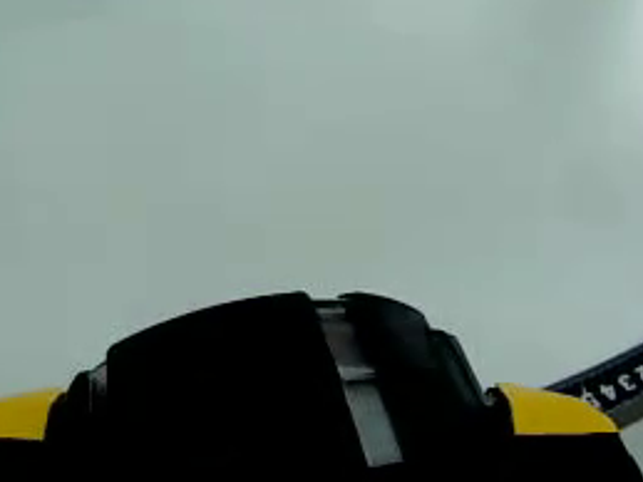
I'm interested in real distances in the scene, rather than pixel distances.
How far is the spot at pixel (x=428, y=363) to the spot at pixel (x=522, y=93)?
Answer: 28.9 cm
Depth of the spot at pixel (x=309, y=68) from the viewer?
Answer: 30.0 cm
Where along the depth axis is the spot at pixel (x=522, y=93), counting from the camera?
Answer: 32.3 cm
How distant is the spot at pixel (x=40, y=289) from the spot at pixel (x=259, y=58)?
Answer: 19.3 cm
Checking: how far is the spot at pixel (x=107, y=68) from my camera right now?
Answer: 27.2 cm
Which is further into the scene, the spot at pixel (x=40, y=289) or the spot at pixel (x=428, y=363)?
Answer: The spot at pixel (x=40, y=289)
